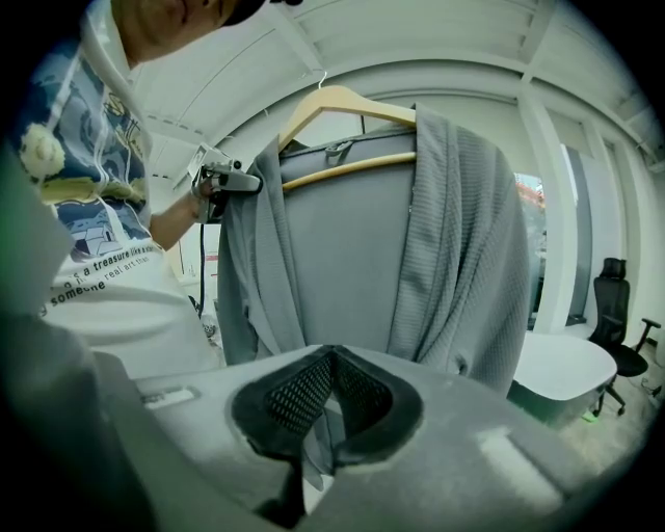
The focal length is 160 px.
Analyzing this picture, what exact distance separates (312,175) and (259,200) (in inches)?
3.53

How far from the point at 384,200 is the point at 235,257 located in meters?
0.225

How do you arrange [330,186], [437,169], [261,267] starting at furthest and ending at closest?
[261,267], [330,186], [437,169]

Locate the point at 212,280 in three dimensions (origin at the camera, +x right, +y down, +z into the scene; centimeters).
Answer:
(-131.1, 15.5, 143.6)

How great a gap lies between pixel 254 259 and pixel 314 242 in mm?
95

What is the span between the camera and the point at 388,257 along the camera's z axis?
157 mm

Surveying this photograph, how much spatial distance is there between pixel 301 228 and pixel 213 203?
0.203 meters

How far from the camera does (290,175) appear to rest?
194 millimetres

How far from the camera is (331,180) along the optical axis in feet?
0.565

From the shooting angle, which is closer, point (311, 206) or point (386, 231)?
point (386, 231)

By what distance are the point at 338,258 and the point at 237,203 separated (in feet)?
0.653

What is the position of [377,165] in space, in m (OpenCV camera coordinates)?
(0.047, -0.109, 0.152)

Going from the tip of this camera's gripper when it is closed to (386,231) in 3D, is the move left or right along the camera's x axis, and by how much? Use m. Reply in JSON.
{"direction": "right", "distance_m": 0.060}

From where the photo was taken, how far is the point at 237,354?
0.859 feet

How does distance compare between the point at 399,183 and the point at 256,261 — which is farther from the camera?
the point at 256,261

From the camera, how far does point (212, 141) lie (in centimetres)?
147.8

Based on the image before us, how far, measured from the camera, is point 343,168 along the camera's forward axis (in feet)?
0.533

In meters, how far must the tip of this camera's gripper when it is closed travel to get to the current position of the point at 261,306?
0.141

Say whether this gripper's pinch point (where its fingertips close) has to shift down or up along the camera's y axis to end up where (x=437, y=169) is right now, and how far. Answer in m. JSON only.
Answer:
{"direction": "up", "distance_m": 0.149}

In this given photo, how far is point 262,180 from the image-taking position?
0.679ft

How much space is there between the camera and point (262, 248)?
20.4cm

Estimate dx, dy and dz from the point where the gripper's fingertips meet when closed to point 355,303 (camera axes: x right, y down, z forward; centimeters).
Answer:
(3.1, -0.9, 6.8)

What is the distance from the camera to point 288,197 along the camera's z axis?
0.651ft

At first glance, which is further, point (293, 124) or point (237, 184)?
point (237, 184)

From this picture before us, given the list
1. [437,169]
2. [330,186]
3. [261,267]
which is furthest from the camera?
[261,267]

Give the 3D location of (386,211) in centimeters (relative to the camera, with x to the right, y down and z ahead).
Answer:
(5.3, -5.6, 15.4)

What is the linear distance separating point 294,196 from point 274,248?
0.242ft
